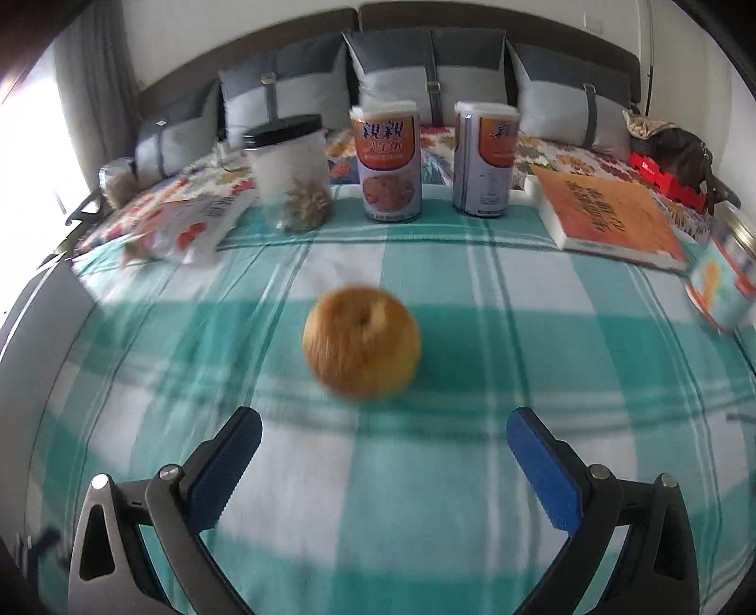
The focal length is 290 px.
**Pulling a string tight with the yellow-brown round fruit near column 362, row 342 as the anchor and the orange book as the far end, which way does it stretch in the image, right or left?
1: right 2: left**
1

**Would the yellow-brown round fruit near column 362, row 342 need a longer hook than the orange book to pull it in to the camera?
1: yes 2: no**
2

**If the orange book were perfectly sharp in this shot, would any blur on the yellow-brown round fruit near column 362, row 342 come from it being behind the focus or in front of the focus?
1: behind the focus 2: in front of the focus**
2

**Moving sideways at a steady speed, the orange book would exit the picture slowest by heading which way, right or left?
1: left 2: right**
1

